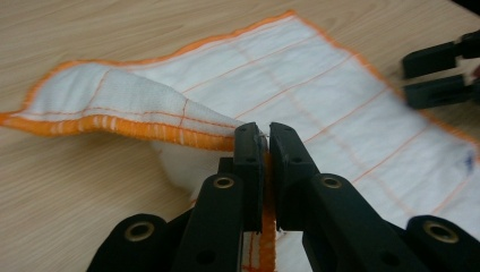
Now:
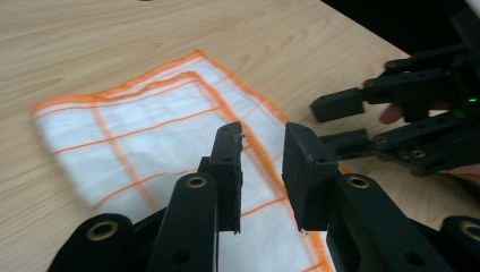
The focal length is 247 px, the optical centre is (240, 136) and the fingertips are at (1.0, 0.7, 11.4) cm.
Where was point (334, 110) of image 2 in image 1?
[424, 65]
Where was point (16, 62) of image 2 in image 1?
[149, 11]
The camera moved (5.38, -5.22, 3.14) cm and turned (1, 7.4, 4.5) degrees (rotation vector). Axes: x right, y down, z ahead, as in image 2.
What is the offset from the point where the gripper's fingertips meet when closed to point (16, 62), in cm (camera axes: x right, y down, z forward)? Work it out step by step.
Same point in image 1: (149, 11)
Lens distortion: small
Without the rotation = (149, 11) rotated by (-1, -7.4, -4.5) degrees = (102, 18)
Shift in x = 102 − 16 = 86 px
Pixels from centre = 102 − 240 = -138 px
Depth = (focal length × move right − pixels from centre × move ahead) / shift = (247 × 5.38 − (-138) × 3.14) / 86 = (1328.86 − (-433.32)) / 86 = 1762.18 / 86 = 20.5 cm
Right of the camera ≈ -18.8 cm
Down from the camera ≈ -6.2 cm
Offset = (right, down, depth) − fingertips = (-18.8, -6.2, 20.5) − (1.0, 0.7, 11.4) = (-19.8, -6.9, 9.1) cm
Between the fingers? no
